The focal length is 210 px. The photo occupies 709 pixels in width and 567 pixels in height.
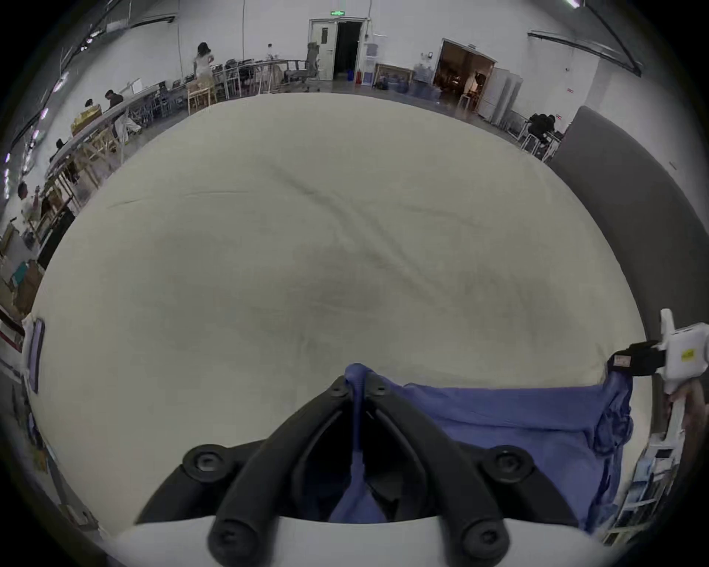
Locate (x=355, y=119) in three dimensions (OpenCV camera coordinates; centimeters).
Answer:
(0.2, -48.7, 49.6)

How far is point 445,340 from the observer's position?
22.1cm

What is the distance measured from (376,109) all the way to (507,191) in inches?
21.51

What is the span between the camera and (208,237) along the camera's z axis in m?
0.245

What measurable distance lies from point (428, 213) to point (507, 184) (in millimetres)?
344

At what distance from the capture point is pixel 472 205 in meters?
0.328

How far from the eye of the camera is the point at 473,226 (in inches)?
11.93

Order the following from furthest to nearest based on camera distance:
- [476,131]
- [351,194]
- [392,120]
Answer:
[476,131] > [392,120] > [351,194]

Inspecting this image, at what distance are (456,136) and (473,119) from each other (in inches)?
206.86

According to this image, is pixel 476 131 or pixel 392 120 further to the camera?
pixel 476 131

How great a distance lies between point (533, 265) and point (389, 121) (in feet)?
1.878

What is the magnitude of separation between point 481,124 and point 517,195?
213.39 inches

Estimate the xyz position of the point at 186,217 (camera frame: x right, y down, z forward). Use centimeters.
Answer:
(-27.4, -10.9, 26.0)

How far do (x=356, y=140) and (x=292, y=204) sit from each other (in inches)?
10.33

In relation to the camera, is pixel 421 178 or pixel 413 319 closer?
pixel 413 319

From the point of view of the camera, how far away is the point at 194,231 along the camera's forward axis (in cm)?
24.9

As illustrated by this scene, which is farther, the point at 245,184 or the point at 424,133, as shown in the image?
the point at 424,133

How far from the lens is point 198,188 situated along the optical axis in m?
0.294

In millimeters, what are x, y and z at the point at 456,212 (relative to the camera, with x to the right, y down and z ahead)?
(168, -120, 310)

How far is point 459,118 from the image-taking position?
10.702 ft

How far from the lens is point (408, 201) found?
301 mm

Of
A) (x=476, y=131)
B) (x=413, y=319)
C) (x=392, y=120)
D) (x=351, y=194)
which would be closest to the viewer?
(x=413, y=319)

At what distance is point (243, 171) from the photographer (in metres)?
0.315
